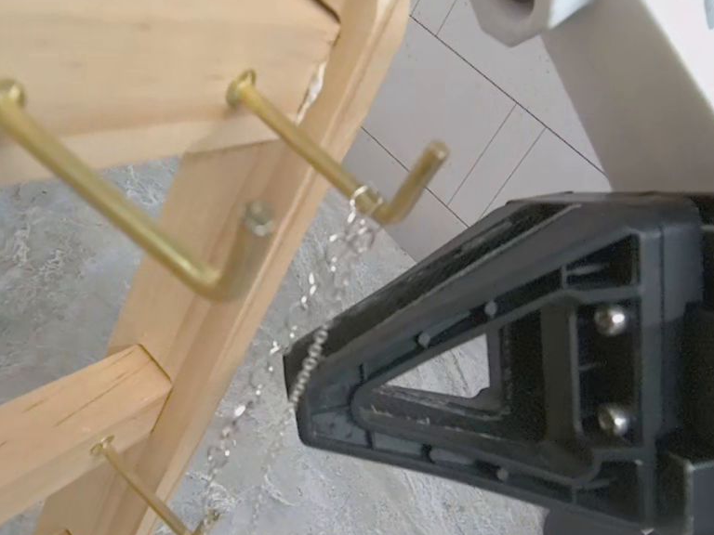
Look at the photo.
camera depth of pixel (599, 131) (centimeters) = 17.3
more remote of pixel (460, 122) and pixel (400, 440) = pixel (460, 122)
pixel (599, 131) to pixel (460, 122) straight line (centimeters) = 50.2
